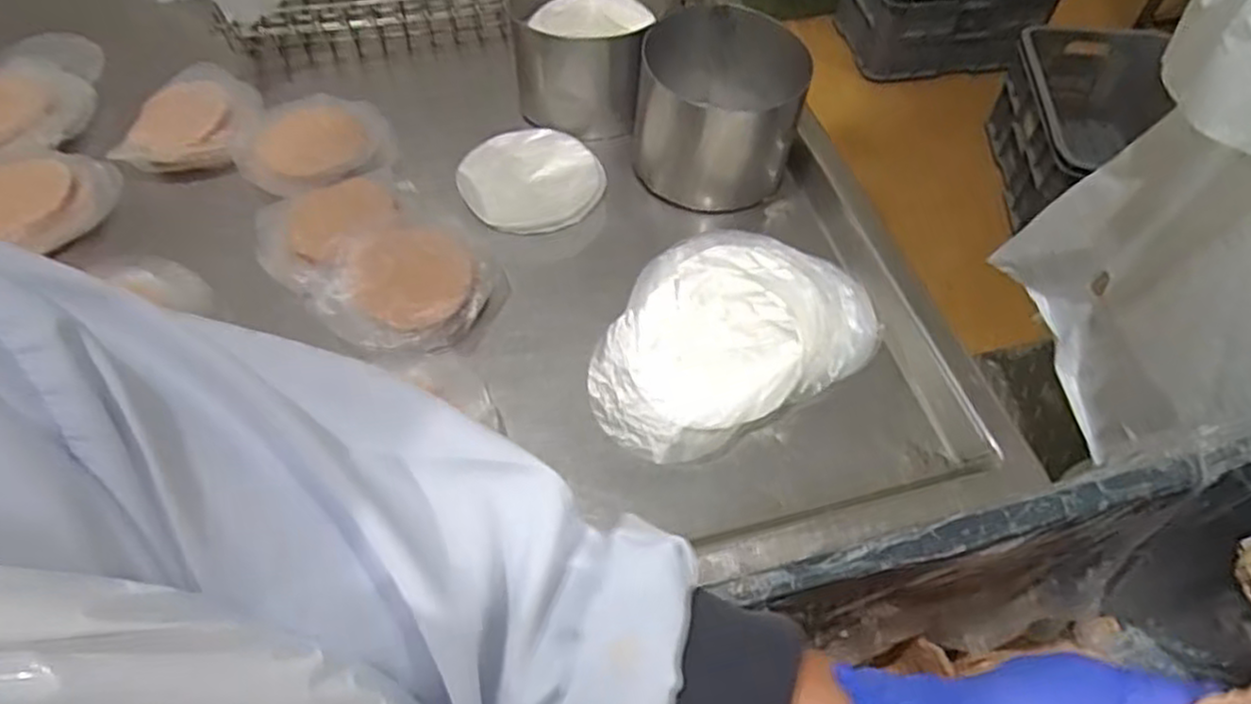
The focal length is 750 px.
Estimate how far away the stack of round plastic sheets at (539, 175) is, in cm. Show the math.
Edge pixels: (455, 181), (606, 181)
Actual size ≈ 13.2 cm
Apparent size = 606 − 455 = 151 px
Depth = focal length × actual size ÷ apparent size = 750 × 13.2 ÷ 151 = 65.6 cm
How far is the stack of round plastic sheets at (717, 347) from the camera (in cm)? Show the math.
Edge pixels: (595, 419), (852, 276)
Actual size ≈ 22.0 cm
Apparent size = √((852 − 595)² + (419 − 276)²) = 294 px
Depth = focal length × actual size ÷ apparent size = 750 × 22.0 ÷ 294 = 56.1 cm
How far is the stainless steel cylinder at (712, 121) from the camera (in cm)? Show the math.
Edge pixels: (723, 3), (723, 213)
Actual size ≈ 18.1 cm
Apparent size = 213 − 3 = 210 px
Depth = focal length × actual size ÷ apparent size = 750 × 18.1 ÷ 210 = 64.6 cm
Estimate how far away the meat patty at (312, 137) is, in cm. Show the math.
Edge pixels: (254, 151), (367, 132)
Actual size ≈ 10.0 cm
Apparent size = √((367 − 254)² + (151 − 132)²) = 115 px
Depth = focal length × actual size ÷ apparent size = 750 × 10.0 ÷ 115 = 65.2 cm
